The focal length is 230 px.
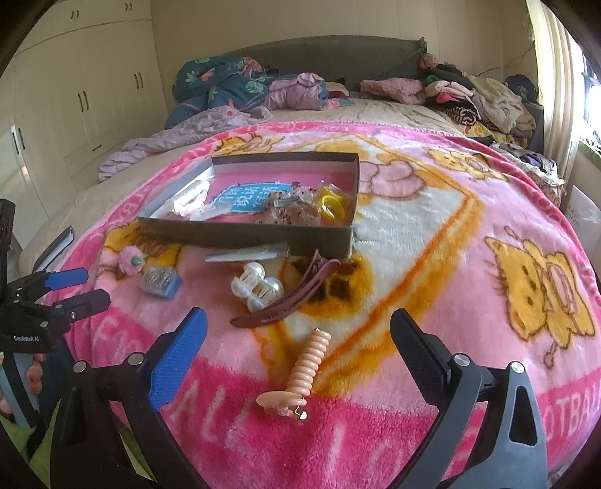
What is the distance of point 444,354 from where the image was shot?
0.067 meters

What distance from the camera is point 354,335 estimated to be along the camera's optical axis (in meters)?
0.176

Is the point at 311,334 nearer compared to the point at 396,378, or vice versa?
the point at 396,378

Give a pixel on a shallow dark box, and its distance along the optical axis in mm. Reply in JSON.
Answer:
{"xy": [244, 231], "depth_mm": 235}

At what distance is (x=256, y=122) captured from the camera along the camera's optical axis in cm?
92.5

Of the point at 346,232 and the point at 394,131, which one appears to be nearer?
the point at 346,232

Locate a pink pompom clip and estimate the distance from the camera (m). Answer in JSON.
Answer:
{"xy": [132, 260], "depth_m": 0.236}

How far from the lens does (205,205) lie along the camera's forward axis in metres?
0.345

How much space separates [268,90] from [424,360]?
4.783ft

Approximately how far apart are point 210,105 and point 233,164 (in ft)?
3.156

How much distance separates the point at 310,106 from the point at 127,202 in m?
1.049

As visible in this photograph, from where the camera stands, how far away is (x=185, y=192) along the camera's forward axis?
1.015 feet

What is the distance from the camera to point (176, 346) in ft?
0.257

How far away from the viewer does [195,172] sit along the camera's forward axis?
404 millimetres

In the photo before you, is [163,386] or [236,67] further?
[236,67]

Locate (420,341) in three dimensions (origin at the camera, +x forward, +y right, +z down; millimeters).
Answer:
(78, 49, 38)

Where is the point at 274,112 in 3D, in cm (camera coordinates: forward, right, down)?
(115.0, -13.7, -76.7)

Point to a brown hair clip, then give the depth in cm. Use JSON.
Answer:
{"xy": [286, 305], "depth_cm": 19.0}

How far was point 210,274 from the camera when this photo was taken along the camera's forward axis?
9.47 inches

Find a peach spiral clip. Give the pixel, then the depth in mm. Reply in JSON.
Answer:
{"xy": [306, 371], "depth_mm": 151}

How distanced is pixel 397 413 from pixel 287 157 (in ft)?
1.350
